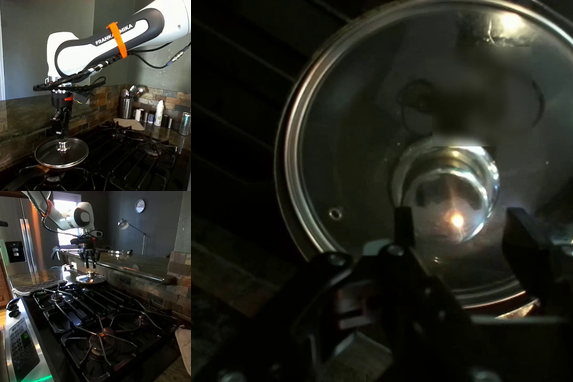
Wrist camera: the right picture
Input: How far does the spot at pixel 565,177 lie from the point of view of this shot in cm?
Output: Approx. 21.4 cm.
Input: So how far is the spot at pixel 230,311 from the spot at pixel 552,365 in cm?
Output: Approx. 30.3 cm.
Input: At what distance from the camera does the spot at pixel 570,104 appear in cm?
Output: Approx. 20.5 cm.
